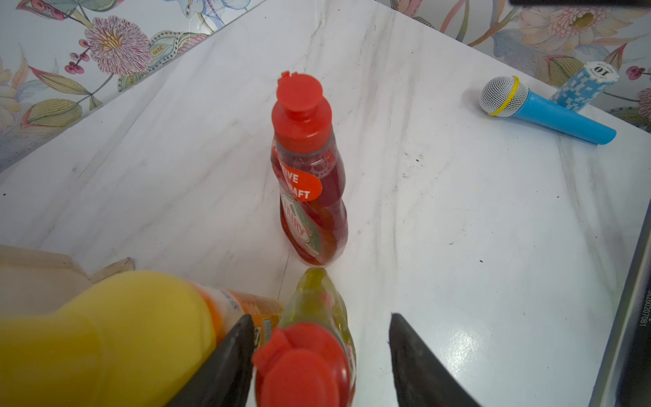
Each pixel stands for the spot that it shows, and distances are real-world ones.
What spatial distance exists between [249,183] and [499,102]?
36.5 cm

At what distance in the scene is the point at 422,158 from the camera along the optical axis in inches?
12.71

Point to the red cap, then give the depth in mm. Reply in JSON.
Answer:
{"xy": [302, 366], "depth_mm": 62}

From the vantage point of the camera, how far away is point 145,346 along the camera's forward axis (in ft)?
0.21

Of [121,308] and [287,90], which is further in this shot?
[287,90]

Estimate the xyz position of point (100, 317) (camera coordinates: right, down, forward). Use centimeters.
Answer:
(-6.0, 3.0, 6.2)

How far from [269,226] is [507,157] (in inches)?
13.44

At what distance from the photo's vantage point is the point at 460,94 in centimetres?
37.0

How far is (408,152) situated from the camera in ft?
1.07

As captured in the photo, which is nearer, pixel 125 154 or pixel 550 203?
pixel 550 203

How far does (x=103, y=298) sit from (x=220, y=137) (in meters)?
0.31

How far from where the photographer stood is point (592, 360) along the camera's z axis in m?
0.23

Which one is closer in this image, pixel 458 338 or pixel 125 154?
pixel 458 338

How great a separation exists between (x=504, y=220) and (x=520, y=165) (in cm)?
8.9

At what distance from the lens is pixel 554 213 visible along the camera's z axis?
0.29 m

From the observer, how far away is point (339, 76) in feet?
1.28

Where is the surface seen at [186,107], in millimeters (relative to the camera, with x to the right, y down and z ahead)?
(-219, -138, 369)

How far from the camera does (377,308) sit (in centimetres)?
25.0
